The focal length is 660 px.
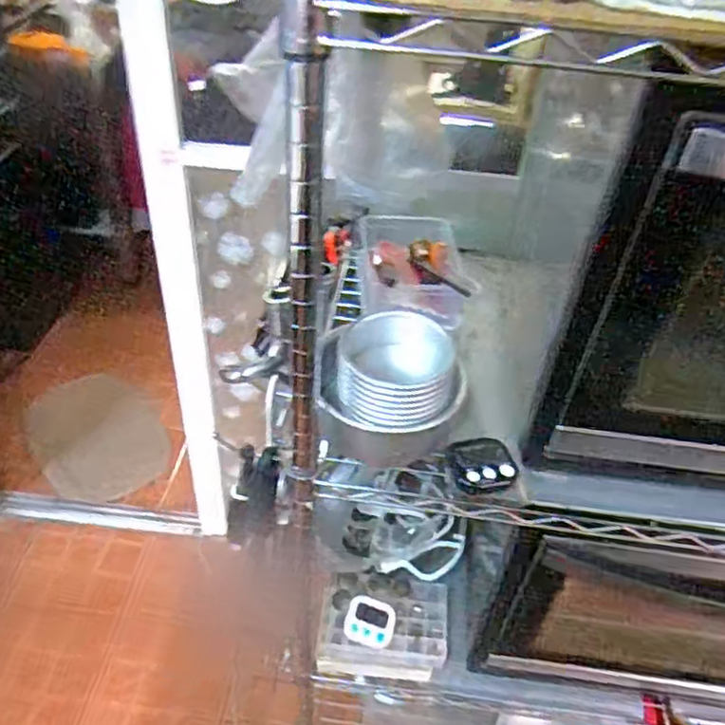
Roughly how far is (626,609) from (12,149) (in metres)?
2.27

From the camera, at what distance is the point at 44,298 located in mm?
2498

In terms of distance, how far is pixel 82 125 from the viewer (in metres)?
2.35

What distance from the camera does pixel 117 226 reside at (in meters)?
2.60

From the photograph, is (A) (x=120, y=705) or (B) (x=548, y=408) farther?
(A) (x=120, y=705)

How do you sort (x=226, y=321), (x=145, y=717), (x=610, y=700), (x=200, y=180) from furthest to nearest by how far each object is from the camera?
1. (x=145, y=717)
2. (x=226, y=321)
3. (x=200, y=180)
4. (x=610, y=700)

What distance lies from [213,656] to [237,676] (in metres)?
0.08

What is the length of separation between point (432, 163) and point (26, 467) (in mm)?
1623

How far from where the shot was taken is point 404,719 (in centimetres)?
134.4

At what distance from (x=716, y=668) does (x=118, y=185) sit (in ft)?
7.86

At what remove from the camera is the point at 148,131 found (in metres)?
1.09

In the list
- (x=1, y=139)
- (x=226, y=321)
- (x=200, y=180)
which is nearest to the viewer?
(x=200, y=180)

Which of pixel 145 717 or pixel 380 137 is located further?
pixel 145 717

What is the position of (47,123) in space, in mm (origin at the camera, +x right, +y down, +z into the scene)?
(-1087, -825, 2265)

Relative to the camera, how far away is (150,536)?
1.76 metres

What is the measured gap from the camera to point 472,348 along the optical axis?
0.84 m

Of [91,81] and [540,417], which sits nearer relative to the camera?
[540,417]

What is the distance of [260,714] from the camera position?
1.52 meters

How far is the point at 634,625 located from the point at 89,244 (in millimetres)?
2339

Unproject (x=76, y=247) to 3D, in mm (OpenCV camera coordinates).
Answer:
(-1101, -444, 2522)

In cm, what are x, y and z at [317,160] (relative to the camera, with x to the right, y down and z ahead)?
(-3.1, -13.7, 44.5)

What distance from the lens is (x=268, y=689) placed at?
1544mm

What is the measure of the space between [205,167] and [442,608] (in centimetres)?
82.3
